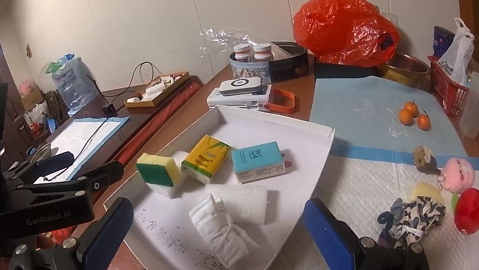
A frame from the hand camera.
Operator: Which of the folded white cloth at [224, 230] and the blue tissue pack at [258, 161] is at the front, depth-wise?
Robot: The folded white cloth.
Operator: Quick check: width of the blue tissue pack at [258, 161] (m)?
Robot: 0.053 m.
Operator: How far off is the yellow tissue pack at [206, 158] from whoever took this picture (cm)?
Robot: 31.8 cm.
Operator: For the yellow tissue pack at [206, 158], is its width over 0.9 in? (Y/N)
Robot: Y.
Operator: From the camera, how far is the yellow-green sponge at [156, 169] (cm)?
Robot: 28.9 cm.
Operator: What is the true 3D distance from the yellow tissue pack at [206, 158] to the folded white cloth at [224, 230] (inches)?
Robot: 5.2 in.
